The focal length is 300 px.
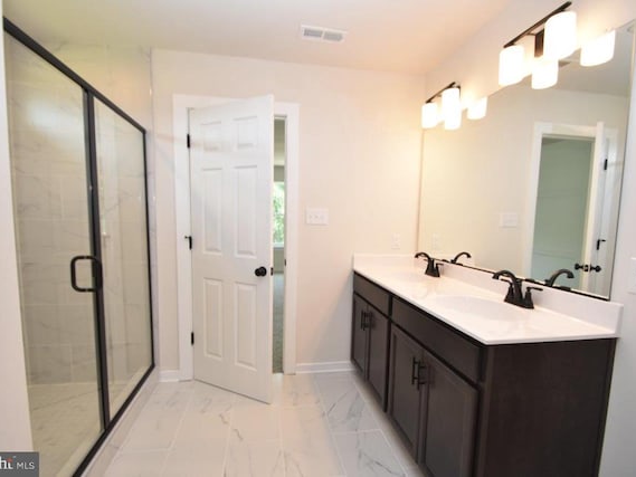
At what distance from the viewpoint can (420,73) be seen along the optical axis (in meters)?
2.38

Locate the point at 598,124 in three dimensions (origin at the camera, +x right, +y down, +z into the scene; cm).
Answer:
(116, -47, 122)

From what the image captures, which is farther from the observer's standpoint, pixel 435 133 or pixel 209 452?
pixel 435 133

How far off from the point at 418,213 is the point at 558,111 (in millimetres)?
1199

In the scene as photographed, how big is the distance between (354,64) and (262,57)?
694 millimetres

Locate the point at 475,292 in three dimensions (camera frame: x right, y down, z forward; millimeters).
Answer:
(932, 316, 1745)

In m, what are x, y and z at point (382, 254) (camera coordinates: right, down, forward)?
(0.54, 0.13, 2.48)

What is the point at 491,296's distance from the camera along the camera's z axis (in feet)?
5.36

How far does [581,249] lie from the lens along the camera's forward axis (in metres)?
1.27

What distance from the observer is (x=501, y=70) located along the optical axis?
1587mm

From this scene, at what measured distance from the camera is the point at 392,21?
176 cm

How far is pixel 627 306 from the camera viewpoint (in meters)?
1.09

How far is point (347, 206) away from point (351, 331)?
1047 mm

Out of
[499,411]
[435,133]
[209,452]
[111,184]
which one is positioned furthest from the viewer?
[435,133]

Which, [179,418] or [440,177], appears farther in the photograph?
[440,177]

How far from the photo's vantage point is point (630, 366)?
3.51 feet

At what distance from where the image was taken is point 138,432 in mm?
1751

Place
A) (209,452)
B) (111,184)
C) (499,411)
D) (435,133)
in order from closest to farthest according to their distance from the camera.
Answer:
(499,411) → (209,452) → (111,184) → (435,133)

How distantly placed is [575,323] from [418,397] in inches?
29.0

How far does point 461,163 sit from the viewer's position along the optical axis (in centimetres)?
207

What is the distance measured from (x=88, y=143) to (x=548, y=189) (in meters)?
2.42

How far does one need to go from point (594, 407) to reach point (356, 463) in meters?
1.09
